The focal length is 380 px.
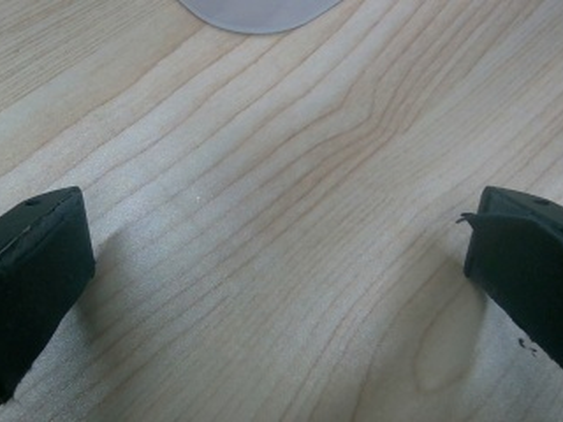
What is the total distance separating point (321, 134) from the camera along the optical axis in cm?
11.6

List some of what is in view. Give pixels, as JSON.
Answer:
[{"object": "box", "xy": [261, 13]}]

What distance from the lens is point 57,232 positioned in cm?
7.1

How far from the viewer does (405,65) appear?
0.420ft

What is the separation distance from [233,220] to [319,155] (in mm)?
32

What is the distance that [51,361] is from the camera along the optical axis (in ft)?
0.287

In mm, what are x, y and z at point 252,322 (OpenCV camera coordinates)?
(-7, 28, 95)

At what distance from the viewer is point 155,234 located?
0.330ft

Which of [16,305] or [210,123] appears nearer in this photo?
[16,305]

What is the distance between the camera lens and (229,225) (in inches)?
4.07

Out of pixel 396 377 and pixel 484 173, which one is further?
pixel 484 173

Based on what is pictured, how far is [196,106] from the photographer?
11.6cm

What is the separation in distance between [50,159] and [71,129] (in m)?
0.011

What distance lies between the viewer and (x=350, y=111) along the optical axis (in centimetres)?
12.0

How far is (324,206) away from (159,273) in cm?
4.8

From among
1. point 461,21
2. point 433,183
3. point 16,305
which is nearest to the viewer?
point 16,305

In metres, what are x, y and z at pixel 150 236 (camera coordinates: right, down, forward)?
(-0.035, 0.007, 0.100)

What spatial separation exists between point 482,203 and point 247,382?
0.068m
